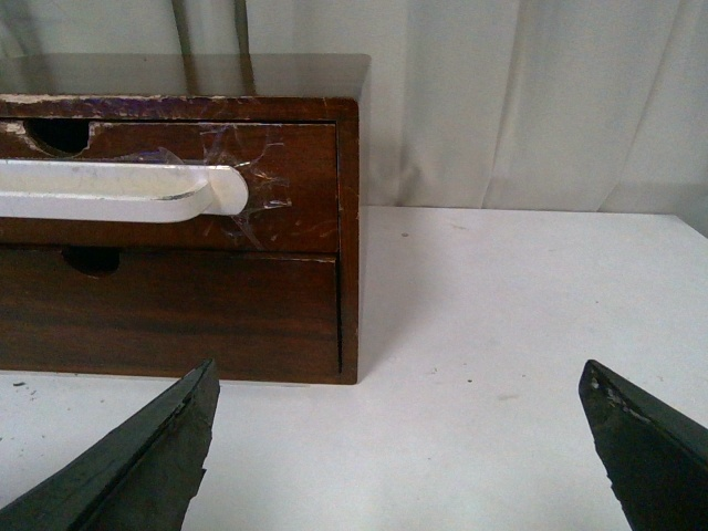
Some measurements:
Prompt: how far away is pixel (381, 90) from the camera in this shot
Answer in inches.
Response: 21.2 in.

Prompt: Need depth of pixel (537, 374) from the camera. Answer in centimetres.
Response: 36.3 cm.

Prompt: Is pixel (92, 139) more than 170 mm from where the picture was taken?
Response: Yep.

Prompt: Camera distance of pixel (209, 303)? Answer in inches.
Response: 11.8 in.

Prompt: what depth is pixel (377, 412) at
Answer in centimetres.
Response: 32.6 cm.

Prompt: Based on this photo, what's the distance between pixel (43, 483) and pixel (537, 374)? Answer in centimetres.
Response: 36.1 cm.

